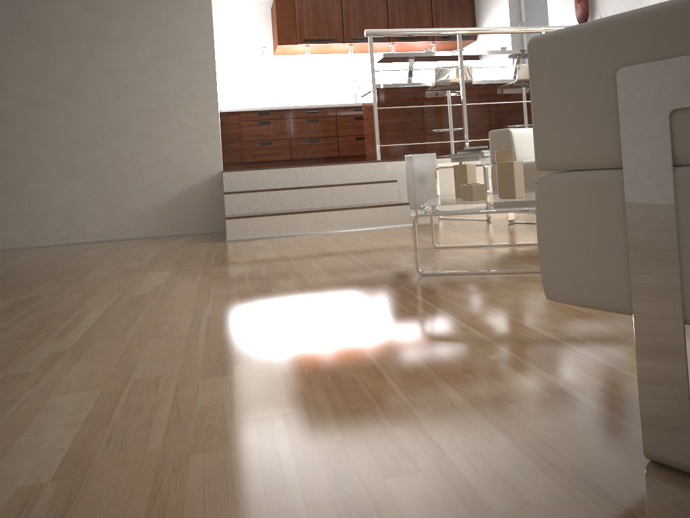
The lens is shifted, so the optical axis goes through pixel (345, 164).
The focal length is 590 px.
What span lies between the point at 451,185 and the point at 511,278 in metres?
2.85

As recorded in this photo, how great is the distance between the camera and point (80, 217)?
4.22 metres

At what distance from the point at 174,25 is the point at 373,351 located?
3.66 meters

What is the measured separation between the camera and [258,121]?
24.4ft

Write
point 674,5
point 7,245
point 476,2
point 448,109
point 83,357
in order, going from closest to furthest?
point 674,5
point 83,357
point 7,245
point 448,109
point 476,2

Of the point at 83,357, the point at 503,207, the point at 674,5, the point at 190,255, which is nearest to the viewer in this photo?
the point at 674,5

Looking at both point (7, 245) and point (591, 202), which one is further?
point (7, 245)

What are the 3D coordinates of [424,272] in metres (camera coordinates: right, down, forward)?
(0.29, 0.39, 2.12)

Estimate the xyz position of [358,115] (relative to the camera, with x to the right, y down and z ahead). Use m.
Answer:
(0.17, -0.64, 7.71)

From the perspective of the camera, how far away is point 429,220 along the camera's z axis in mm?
4150

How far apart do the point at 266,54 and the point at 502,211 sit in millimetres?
6499

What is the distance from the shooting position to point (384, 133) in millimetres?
6006

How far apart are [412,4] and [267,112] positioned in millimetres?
2421

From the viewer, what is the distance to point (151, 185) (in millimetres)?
4319

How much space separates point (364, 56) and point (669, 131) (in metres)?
7.82

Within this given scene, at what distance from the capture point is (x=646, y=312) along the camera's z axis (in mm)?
736

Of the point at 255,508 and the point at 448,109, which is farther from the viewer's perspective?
the point at 448,109

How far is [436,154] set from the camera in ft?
20.1

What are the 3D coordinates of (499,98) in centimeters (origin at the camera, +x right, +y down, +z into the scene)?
(164, -70, 627)

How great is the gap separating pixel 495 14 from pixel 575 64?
279 inches

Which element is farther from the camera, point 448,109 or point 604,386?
point 448,109

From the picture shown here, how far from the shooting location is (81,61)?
4.24 m

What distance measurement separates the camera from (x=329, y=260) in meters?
2.62
